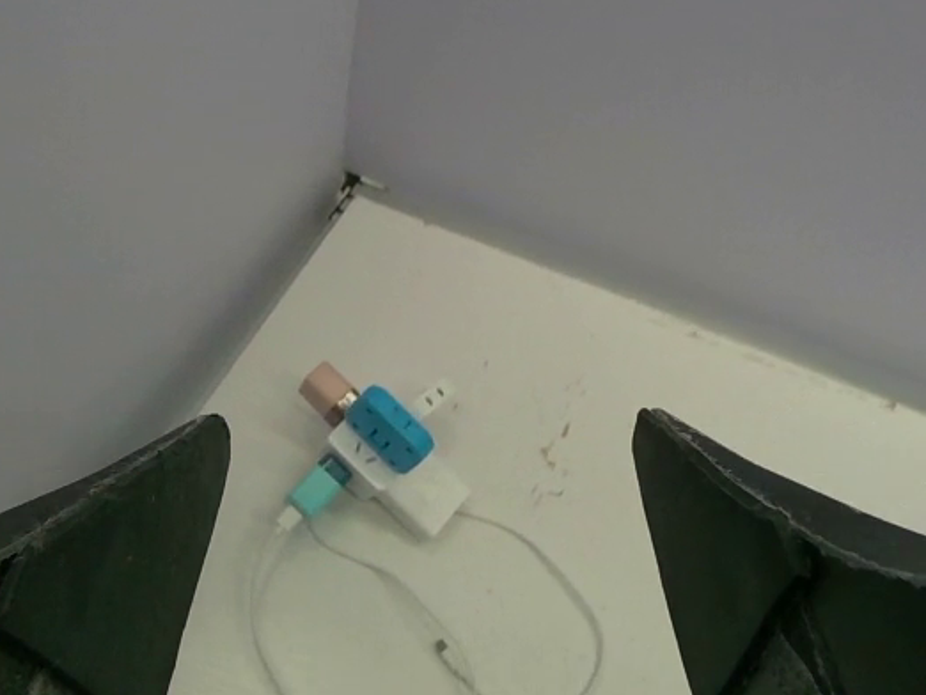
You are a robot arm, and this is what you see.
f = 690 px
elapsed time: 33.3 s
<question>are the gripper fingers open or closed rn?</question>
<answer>open</answer>
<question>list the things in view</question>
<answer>plugs/adapters, white power strip, cables, white surface, grey walls, dark gripper fingers</answer>
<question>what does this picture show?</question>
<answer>A gripper's view of a white power strip with colourful plugs and adapters in it, lying on a scuffed white surface near a corner of grey walls.</answer>
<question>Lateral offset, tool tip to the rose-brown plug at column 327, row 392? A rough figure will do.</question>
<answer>Estimate: 10 cm to the left.</answer>
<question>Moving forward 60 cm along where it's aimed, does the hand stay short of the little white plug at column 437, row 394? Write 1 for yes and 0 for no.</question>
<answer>0</answer>
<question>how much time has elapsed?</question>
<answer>33.3 s</answer>
